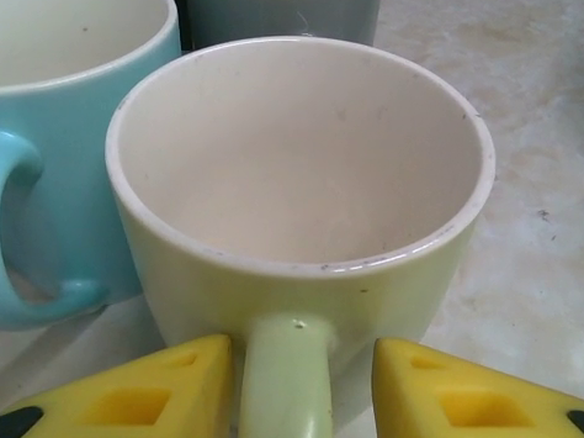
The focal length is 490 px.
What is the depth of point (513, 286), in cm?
20.1
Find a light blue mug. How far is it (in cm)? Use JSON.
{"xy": [25, 91], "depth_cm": 10.9}
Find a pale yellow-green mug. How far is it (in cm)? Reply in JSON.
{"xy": [296, 167], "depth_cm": 15.3}
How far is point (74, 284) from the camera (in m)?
0.158
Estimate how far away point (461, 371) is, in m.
0.075
